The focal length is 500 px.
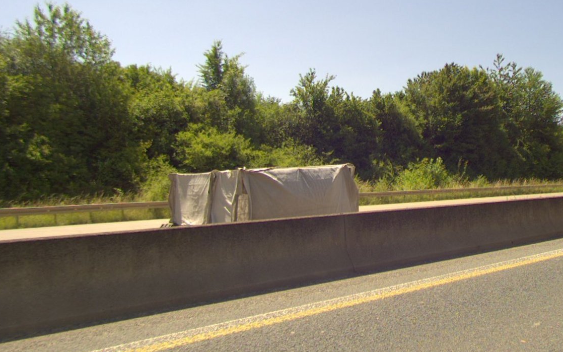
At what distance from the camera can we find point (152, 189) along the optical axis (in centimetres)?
2523

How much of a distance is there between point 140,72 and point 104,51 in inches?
104

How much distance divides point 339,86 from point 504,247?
3284 centimetres

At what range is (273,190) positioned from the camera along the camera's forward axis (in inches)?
367

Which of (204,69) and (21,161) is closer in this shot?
(21,161)

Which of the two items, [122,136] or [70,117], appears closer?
[70,117]

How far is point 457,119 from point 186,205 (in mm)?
34020

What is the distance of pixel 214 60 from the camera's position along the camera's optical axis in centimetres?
3651

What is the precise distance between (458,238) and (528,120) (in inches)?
2124

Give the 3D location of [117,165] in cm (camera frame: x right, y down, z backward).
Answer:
(-859, -53, -2797)

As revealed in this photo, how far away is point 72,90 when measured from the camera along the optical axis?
30994 mm

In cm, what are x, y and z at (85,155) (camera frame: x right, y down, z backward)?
(-1075, -113, -2954)

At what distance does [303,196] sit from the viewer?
32.3 feet

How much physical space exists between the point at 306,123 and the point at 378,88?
10161mm

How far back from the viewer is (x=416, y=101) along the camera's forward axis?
166 feet

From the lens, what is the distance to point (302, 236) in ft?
22.4

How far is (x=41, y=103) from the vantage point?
2798 cm

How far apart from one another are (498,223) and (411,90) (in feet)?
139

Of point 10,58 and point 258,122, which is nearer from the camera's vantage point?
point 10,58

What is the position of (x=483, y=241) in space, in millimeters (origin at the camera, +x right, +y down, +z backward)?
(3697, 1168, -8794)

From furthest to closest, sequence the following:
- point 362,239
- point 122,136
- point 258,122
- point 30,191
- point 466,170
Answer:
1. point 466,170
2. point 258,122
3. point 122,136
4. point 30,191
5. point 362,239

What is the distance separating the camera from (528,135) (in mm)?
56936

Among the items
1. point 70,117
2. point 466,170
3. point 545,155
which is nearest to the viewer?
point 70,117
